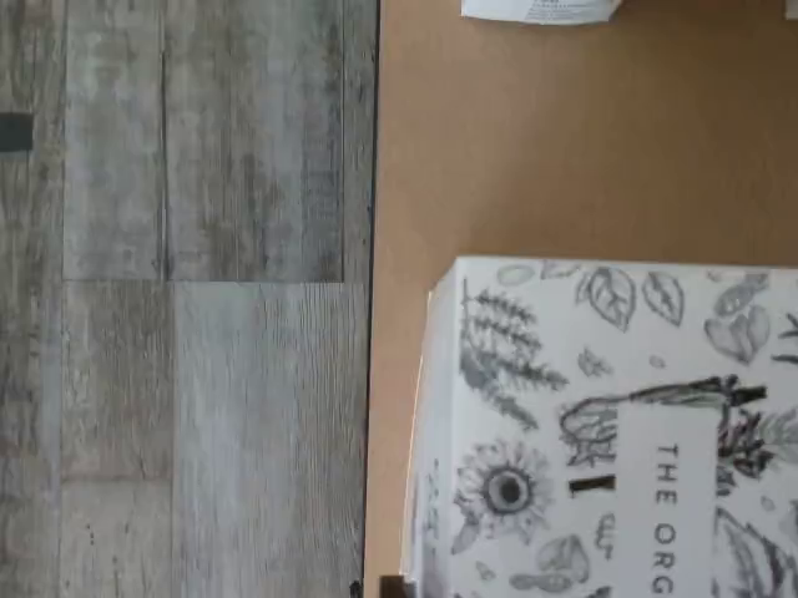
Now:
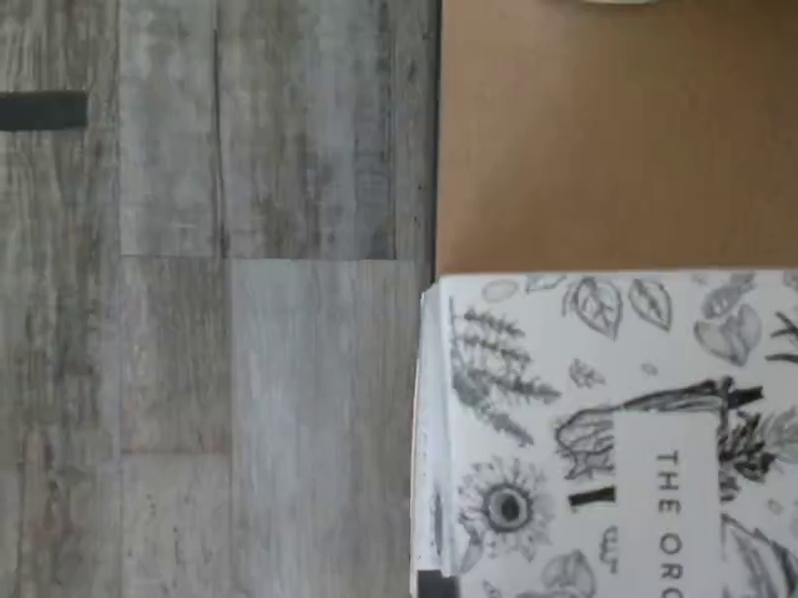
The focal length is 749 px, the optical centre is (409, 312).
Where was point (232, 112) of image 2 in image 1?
[179, 134]
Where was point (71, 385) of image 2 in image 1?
[11, 411]
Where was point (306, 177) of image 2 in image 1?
[253, 199]
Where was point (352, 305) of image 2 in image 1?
[299, 328]
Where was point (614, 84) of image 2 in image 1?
[550, 103]
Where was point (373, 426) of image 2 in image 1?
[320, 453]
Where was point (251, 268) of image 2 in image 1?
[196, 290]
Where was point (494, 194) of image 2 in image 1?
[430, 214]
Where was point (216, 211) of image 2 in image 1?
[161, 232]
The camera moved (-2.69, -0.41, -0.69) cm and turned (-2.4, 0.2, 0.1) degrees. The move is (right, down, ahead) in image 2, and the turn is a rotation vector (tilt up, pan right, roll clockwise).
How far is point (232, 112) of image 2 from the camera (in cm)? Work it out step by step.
In image 1: (179, 134)
Lens distortion: small
Without the rotation = (179, 134) rotated by (2.4, -0.2, -0.1) degrees = (173, 101)
Parallax in x = 173 - 232 = -59 px
Pixels from centre = 173 - 409 = -236 px
Depth = (focal length × move right - pixels from centre × move ahead) / parallax = (749 × (-2.69) - (-236) × (-0.69)) / (-59) = (-2014.81 - 162.84) / (-59) = -2177.65 / (-59) = 36.9 cm
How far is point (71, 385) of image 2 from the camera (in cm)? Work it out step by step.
In image 1: (11, 411)
Lens distortion: small
Without the rotation = (11, 411) rotated by (2.4, -0.2, -0.1) degrees = (10, 380)
Parallax in x = 10 - 71 = -61 px
Pixels from centre = 10 - 409 = -399 px
Depth = (focal length × move right - pixels from centre × move ahead) / parallax = (749 × (-2.69) - (-399) × (-0.69)) / (-61) = (-2014.81 - 275.31) / (-61) = -2290.12 / (-61) = 37.5 cm
